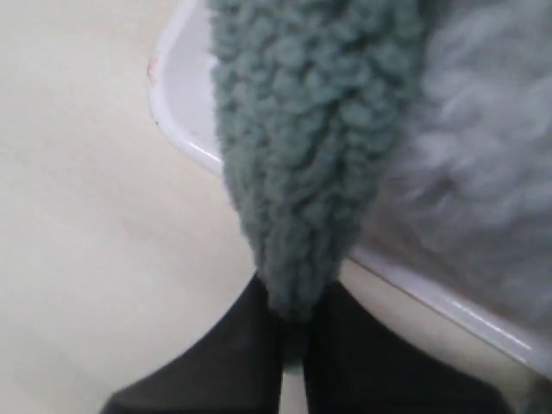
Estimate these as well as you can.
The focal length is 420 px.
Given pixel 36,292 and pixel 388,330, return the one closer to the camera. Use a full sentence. Of pixel 36,292 and pixel 388,330, the one in front from the camera's view is pixel 388,330.
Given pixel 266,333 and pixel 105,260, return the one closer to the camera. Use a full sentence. Of pixel 266,333 and pixel 105,260, the one in front from the camera's view is pixel 266,333.
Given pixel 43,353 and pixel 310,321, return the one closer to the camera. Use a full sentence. Of pixel 43,353 and pixel 310,321, the one in front from the camera's view is pixel 310,321.
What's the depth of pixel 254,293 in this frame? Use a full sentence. Pixel 254,293 has a depth from the camera of 9.4 centimetres.
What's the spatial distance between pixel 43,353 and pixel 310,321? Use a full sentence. Measured point to point, pixel 43,353 and pixel 310,321 are 12.3 centimetres apart.
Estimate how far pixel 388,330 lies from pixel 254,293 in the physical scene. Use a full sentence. The estimated distance from pixel 388,330 to pixel 254,293 is 3.0 centimetres.
